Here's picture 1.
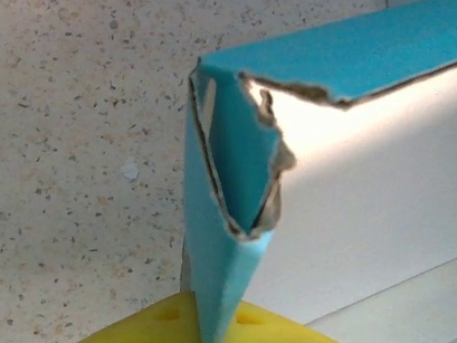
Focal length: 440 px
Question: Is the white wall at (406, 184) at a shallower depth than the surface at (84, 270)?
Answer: yes

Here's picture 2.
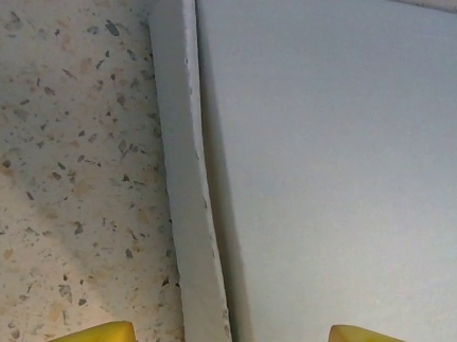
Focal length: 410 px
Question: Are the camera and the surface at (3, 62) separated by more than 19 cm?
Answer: no

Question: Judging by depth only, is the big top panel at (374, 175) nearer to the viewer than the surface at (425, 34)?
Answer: yes

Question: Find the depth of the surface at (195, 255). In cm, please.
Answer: I'd estimate 11.6 cm.

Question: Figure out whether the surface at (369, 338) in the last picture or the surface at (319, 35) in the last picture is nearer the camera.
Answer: Looks like the surface at (369, 338) in the last picture.

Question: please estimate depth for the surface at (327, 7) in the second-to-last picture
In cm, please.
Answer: Somewhere near 26.5 cm.

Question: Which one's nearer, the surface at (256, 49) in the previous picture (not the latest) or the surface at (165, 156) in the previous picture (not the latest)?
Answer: The surface at (256, 49) in the previous picture (not the latest), it seems.

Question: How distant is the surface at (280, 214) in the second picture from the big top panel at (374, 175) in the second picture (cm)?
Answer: About 4.0 cm apart.

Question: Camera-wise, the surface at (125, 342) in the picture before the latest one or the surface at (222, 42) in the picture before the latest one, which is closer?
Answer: The surface at (125, 342) in the picture before the latest one is closer to the camera.

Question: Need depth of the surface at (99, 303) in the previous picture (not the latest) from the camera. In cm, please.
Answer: Looks like 17.8 cm.

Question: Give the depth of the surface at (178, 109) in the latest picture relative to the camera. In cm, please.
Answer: Close to 11.6 cm.

